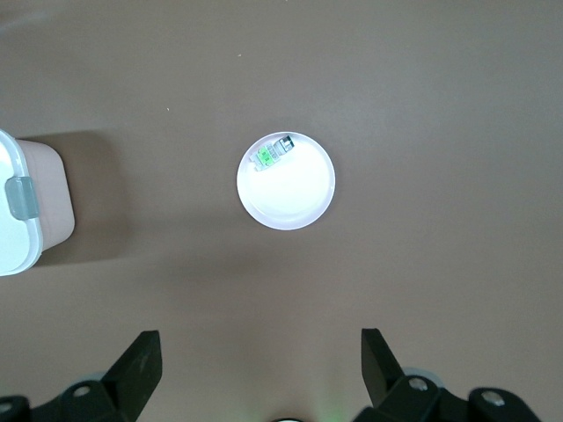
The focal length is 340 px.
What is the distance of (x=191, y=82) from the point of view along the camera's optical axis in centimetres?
63.5

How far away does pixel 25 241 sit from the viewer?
1.737 ft

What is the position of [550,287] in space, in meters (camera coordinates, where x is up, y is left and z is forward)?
(-0.150, -0.535, 0.677)

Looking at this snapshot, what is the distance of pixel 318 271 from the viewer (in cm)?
68.5

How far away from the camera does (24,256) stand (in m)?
0.534

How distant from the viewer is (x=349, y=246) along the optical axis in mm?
676

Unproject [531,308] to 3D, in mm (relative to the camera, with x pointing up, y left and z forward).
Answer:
(-195, -504, 685)

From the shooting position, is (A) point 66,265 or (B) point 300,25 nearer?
(B) point 300,25

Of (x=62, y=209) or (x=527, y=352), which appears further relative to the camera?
(x=527, y=352)

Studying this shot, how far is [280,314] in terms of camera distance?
2.302 ft

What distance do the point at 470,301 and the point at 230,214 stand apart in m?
0.515

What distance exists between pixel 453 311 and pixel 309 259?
315mm

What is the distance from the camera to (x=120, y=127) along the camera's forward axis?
2.136 ft

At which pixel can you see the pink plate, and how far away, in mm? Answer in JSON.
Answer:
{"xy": [299, 198], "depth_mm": 661}

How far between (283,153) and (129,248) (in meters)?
0.367

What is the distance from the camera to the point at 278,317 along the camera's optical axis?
0.703 m

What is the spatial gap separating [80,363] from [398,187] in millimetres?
767
